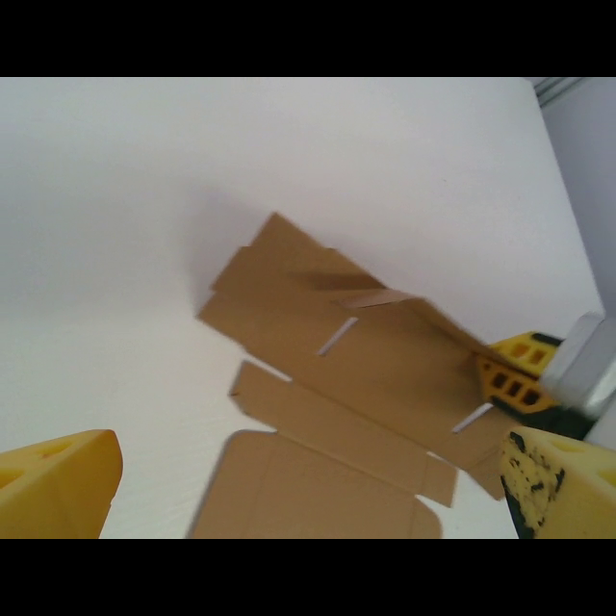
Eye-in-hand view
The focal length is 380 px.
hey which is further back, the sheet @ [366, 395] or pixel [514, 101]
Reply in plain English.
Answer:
Probably pixel [514, 101].
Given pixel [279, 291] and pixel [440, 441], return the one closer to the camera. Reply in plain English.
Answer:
pixel [279, 291]
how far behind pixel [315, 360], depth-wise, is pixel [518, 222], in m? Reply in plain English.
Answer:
By about 0.226 meters.
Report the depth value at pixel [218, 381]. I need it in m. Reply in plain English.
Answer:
That's 0.252 meters.
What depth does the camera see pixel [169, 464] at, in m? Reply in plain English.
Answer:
It's 0.225 meters away.
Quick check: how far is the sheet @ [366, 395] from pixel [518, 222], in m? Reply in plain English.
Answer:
Somewhere around 0.371 meters.
